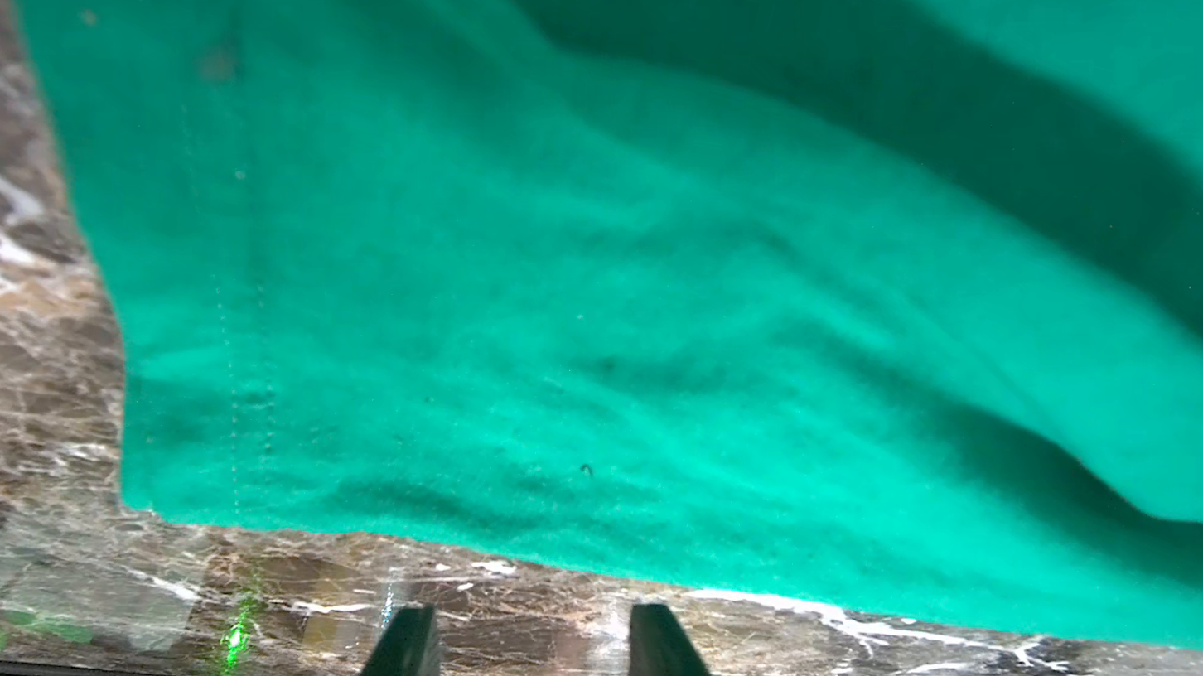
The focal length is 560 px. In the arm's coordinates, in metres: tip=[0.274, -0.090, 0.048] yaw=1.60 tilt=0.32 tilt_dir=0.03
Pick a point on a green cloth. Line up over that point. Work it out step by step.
Green cloth: pixel (705, 205)
Where the gripper would land: (531, 456)
Error right in the picture ~ 0.023 m
Error up in the picture ~ 0.060 m
Picture right, in the arm's axes = (cos(yaw), sin(yaw)) = (cos(1.60), sin(1.60)) = (-0.029, 1.000)
Picture up, in the arm's axes = (-sin(yaw), cos(yaw)) = (-1.000, -0.029)
Move = error right * picture right + error up * picture up = 0.023 * (-0.029, 1.000) + 0.060 * (-1.000, -0.029) = (-0.061, 0.021) m
Target = tip + move = (0.274, -0.090) + (-0.061, 0.021) = (0.213, -0.069) m
Length of the move = sqrt((-0.061)**2 + 0.021**2) = 0.065 m
Lined up before the move (within 0.02 m)? 0.065 >= 0.02, so no
